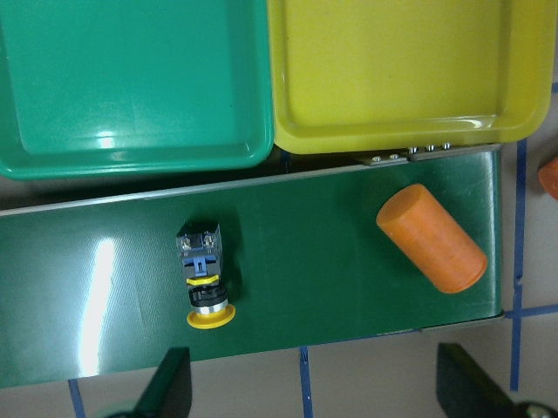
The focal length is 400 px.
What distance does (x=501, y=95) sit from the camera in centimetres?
39.0

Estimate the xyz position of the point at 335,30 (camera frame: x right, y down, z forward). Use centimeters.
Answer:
(4.7, -16.1, 36.8)

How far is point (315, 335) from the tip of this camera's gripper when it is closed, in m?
0.207

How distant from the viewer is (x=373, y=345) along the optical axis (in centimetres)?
43.4

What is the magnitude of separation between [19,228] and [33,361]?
0.120 metres

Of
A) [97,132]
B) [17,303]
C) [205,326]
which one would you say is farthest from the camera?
[97,132]

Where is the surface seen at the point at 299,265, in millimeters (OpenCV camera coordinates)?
(13, 51, 345)

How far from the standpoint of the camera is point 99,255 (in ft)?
1.090

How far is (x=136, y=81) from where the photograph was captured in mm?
363

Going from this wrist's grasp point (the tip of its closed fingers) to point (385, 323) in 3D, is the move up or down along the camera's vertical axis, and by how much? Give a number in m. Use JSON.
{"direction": "down", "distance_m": 0.045}

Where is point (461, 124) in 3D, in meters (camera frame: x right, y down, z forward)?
(0.169, -0.078, 0.384)

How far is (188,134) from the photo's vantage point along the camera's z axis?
0.375 meters

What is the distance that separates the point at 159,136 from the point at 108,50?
0.086 m

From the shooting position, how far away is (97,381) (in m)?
0.421

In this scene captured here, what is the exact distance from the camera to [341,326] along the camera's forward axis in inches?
14.11

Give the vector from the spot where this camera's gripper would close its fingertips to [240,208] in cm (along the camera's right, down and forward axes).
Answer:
(-4.7, -5.8, 17.2)

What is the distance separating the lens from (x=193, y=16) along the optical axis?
355 millimetres

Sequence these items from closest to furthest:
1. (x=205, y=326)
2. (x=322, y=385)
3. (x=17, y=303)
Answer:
(x=205, y=326)
(x=17, y=303)
(x=322, y=385)

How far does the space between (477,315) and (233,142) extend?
0.274 metres

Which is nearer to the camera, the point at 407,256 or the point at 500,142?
the point at 407,256

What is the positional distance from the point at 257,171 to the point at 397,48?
0.175m

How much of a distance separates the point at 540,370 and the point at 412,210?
0.314 meters

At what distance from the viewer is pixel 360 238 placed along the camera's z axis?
34.4 cm

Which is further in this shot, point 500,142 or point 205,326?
point 500,142

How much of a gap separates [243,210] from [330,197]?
0.240ft

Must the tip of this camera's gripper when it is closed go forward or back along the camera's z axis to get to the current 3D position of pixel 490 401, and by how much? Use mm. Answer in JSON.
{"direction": "back", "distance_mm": 50}

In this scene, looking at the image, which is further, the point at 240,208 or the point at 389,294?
the point at 389,294
